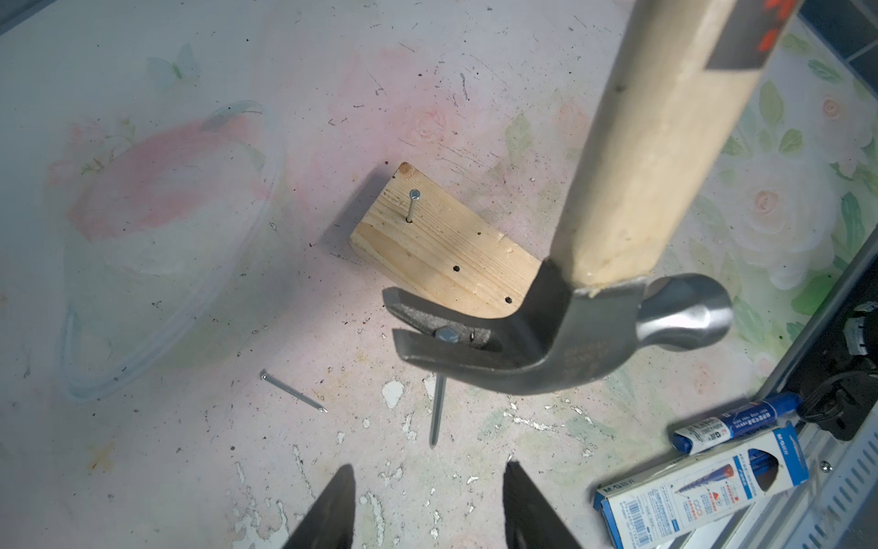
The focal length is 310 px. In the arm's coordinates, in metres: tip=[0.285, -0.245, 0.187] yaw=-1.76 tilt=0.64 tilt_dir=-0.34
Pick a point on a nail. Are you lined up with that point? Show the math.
Nail: at (413, 193)
Spot straight below the gripper: (406, 390)
Gap right in the picture ≈ 0.001 m
Gap up in the picture ≈ 0.146 m
Picture right, in the arm's axes = (cos(yaw), sin(yaw)) = (cos(-1.76), sin(-1.76)) = (-0.188, -0.982)
Picture up, in the arm's axes = (-sin(yaw), cos(yaw)) = (0.982, -0.188)
Move = gap right * picture right + gap up * picture up = 0.001 * (-0.188, -0.982) + 0.146 * (0.982, -0.188) = (0.143, -0.028) m
Target = tip + move = (0.285, -0.245) + (0.143, -0.028) = (0.428, -0.273) m
Distance to move = sqrt(0.143^2 + (-0.028)^2) = 0.146 m
Lined up (within 0.02 m)? 0.146 >= 0.02, so no
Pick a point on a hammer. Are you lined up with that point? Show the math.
Hammer: at (696, 46)
Spot straight below the gripper: (406, 390)
Gap right in the picture ≈ 0.057 m
Gap up in the picture ≈ 0.100 m
Picture right, in the arm's axes = (cos(yaw), sin(yaw)) = (cos(-1.76), sin(-1.76)) = (-0.188, -0.982)
Picture up, in the arm's axes = (-sin(yaw), cos(yaw)) = (0.982, -0.188)
Move = gap right * picture right + gap up * picture up = 0.057 * (-0.188, -0.982) + 0.100 * (0.982, -0.188) = (0.087, -0.075) m
Target = tip + move = (0.285, -0.245) + (0.087, -0.075) = (0.372, -0.320) m
Distance to move = sqrt(0.087^2 + (-0.075)^2) = 0.115 m
Lined up (within 0.02 m)? 0.115 >= 0.02, so no
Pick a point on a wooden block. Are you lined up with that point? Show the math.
Wooden block: at (446, 256)
Spot straight below the gripper: (406, 390)
Gap right in the picture ≈ 0.028 m
Gap up in the picture ≈ 0.101 m
Picture right, in the arm's axes = (cos(yaw), sin(yaw)) = (cos(-1.76), sin(-1.76)) = (-0.188, -0.982)
Picture up, in the arm's axes = (-sin(yaw), cos(yaw)) = (0.982, -0.188)
Move = gap right * picture right + gap up * picture up = 0.028 * (-0.188, -0.982) + 0.101 * (0.982, -0.188) = (0.094, -0.046) m
Target = tip + move = (0.285, -0.245) + (0.094, -0.046) = (0.379, -0.291) m
Distance to move = sqrt(0.094^2 + (-0.046)^2) = 0.105 m
Lined up (within 0.02 m)? 0.105 >= 0.02, so no
